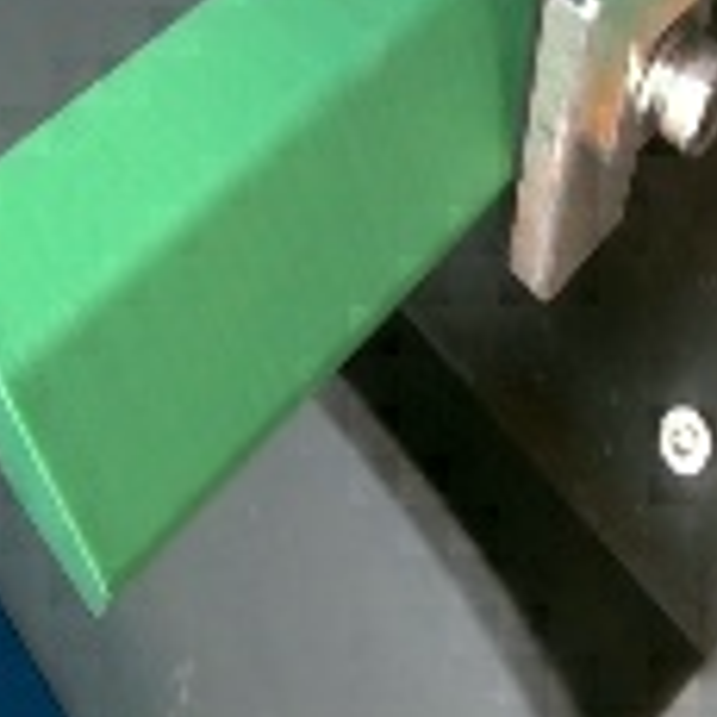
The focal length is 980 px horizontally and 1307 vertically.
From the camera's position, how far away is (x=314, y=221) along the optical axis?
119 millimetres

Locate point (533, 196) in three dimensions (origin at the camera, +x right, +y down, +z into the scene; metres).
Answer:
(0.024, -0.017, 0.132)

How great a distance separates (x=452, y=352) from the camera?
0.226 m

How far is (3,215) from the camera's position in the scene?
0.356 ft

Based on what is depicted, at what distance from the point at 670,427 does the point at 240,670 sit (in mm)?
129

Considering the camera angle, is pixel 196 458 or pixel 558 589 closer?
pixel 196 458

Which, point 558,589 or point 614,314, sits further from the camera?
point 614,314

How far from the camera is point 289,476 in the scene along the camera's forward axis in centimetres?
25.9

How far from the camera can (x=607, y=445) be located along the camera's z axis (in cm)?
20.7

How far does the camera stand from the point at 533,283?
0.142m

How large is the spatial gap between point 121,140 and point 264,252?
0.019 metres

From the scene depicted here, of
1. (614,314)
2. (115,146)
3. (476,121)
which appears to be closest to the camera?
(115,146)

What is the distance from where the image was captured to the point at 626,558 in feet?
0.673

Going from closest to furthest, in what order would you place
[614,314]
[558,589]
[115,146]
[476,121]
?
[115,146]
[476,121]
[558,589]
[614,314]

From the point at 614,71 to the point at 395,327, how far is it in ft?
0.361

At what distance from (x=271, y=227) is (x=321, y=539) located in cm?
14.6

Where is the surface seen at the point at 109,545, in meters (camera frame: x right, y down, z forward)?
(-0.028, 0.016, 0.111)

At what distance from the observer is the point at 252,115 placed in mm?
115

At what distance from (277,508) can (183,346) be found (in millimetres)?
153

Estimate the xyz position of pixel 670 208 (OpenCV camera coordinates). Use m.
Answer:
(0.065, -0.023, 0.202)

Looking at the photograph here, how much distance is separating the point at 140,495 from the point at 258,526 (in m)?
0.153

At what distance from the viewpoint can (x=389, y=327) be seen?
220 mm
